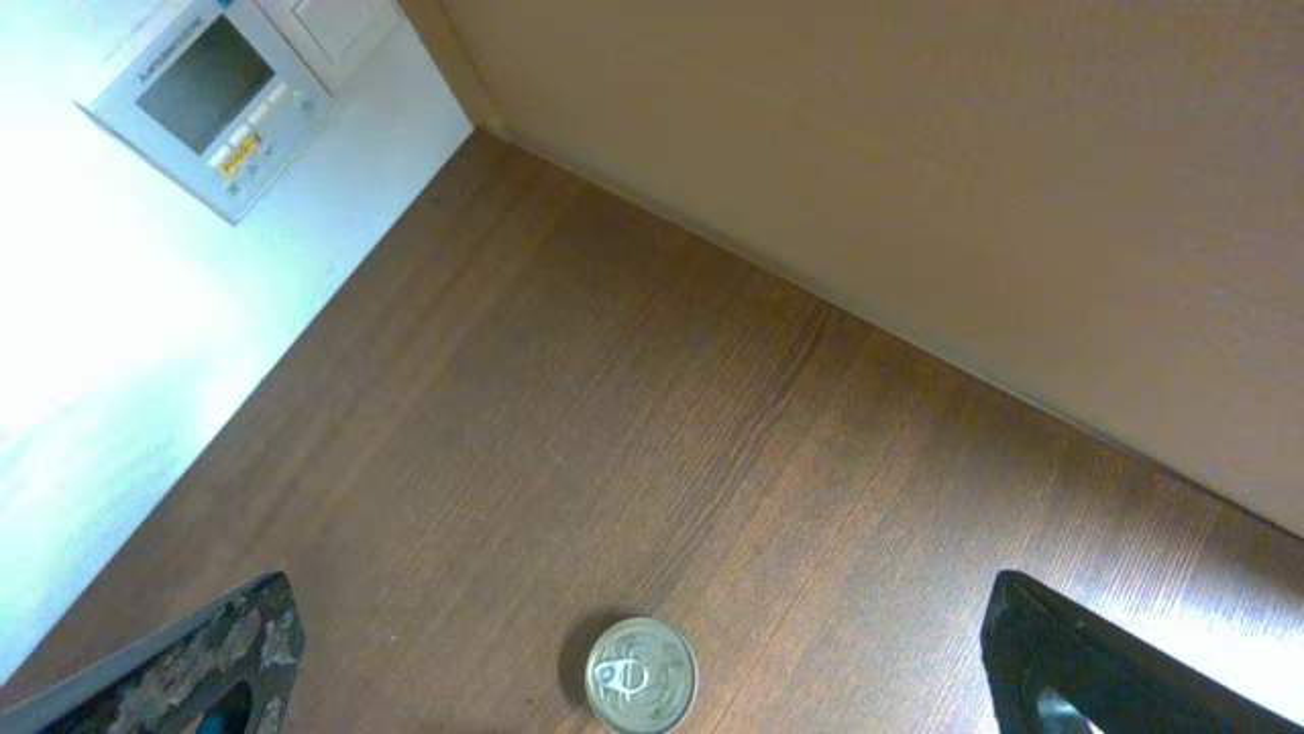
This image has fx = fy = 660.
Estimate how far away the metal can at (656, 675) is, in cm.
44.8
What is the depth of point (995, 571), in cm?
46.1
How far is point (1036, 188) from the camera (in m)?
0.336
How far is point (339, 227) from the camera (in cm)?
60.0
